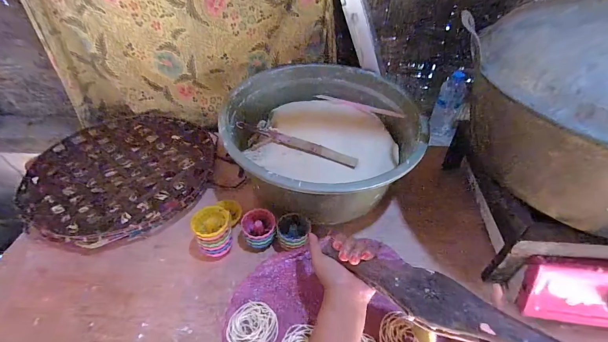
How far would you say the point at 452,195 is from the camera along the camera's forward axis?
0.672 metres

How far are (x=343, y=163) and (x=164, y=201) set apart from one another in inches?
14.84

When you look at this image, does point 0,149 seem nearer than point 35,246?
No

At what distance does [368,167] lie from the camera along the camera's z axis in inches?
23.50

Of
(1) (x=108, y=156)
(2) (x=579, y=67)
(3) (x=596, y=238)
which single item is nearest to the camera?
(2) (x=579, y=67)

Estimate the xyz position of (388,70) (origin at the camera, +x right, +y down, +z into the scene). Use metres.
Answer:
(0.251, -0.299, 0.873)

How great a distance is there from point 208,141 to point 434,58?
678 millimetres

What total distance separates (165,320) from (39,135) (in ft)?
3.572

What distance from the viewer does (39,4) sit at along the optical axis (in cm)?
69.9

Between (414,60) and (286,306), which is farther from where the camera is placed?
(414,60)

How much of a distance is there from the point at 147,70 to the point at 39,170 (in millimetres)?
340

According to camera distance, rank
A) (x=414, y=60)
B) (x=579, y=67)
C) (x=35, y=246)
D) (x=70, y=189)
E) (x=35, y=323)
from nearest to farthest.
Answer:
(x=579, y=67)
(x=35, y=323)
(x=35, y=246)
(x=70, y=189)
(x=414, y=60)

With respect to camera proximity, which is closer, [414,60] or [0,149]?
[414,60]

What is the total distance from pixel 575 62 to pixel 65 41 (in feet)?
3.439

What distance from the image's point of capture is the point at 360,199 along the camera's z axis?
1.827 ft

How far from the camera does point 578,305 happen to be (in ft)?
1.494

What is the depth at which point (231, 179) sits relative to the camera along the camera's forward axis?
69.6 cm

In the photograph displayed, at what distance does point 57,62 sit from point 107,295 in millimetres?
645

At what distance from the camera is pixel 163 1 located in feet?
2.217

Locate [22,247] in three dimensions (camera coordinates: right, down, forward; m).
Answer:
(-0.523, 0.142, 0.545)

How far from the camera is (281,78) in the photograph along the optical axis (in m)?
0.741

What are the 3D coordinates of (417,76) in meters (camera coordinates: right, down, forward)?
(0.347, -0.287, 0.895)

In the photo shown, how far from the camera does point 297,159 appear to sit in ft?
1.947
